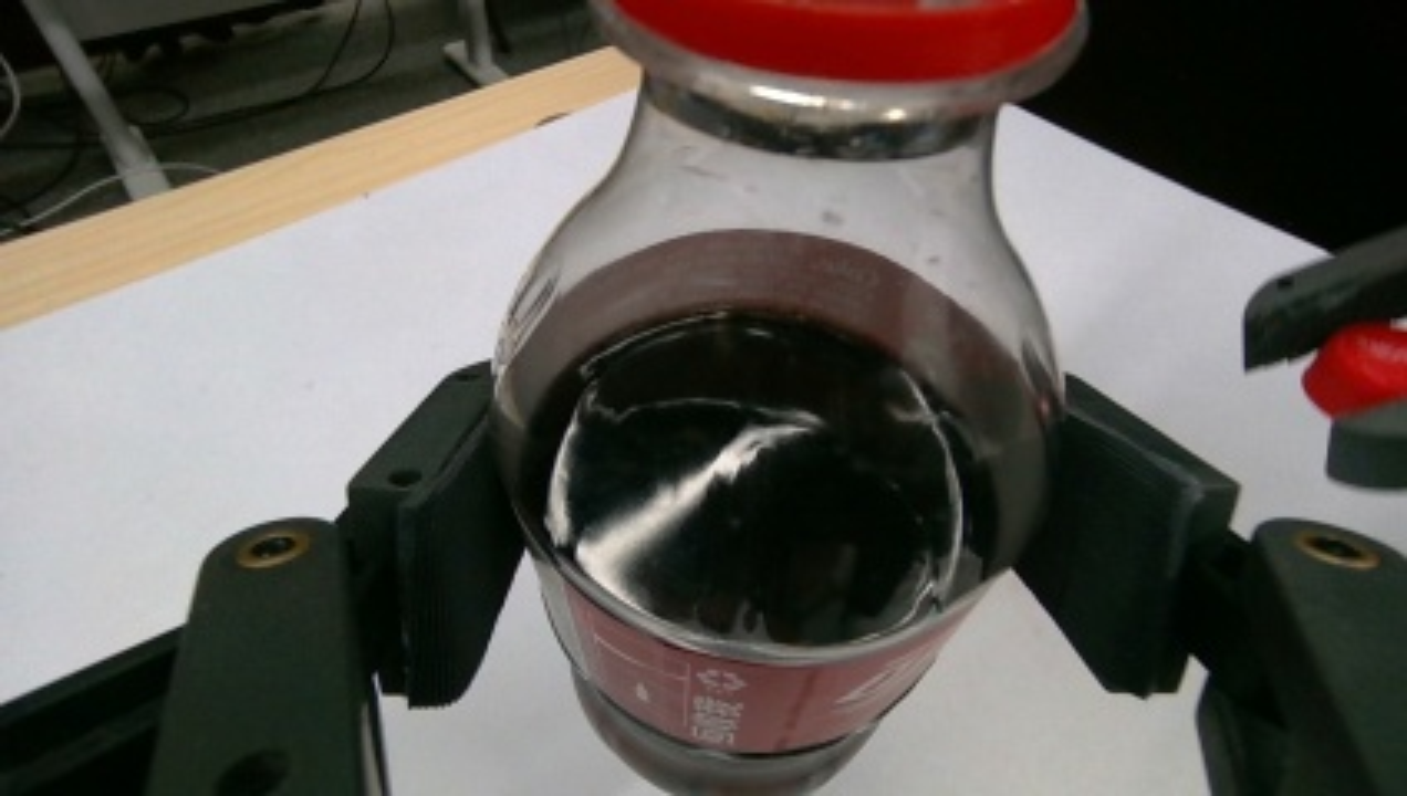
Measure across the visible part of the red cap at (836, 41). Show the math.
True size ≈ 2.8 cm
Edge pixels: (671, 41), (1056, 41)
Size in the image = 1056 − 671 = 385 px
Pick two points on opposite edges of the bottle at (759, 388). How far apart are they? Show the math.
True size ≈ 6.3 cm
Edge pixels: (494, 373), (1061, 407)
Size in the image = √((1061 − 494)² + (407 − 373)²) = 568 px
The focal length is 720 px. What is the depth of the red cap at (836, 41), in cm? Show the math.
Distance = focal length × true size ÷ size in the image = 720 × 2.8 ÷ 385 = 5.2 cm
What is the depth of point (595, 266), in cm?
7.2
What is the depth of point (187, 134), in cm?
146.3
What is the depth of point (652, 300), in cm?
6.9
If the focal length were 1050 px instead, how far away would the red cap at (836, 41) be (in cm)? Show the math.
Distance = focal length × true size ÷ size in the image = 1050 × 2.8 ÷ 385 = 7.6 cm
